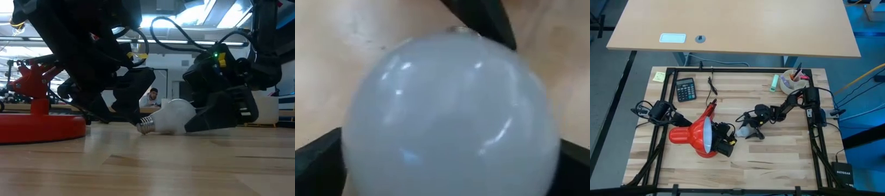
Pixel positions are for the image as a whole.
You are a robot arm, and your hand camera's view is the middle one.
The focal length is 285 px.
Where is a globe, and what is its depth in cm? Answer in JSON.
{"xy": [450, 138], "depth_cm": 6.9}
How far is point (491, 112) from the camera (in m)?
0.071
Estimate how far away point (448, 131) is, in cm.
6.9
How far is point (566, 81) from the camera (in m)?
0.134
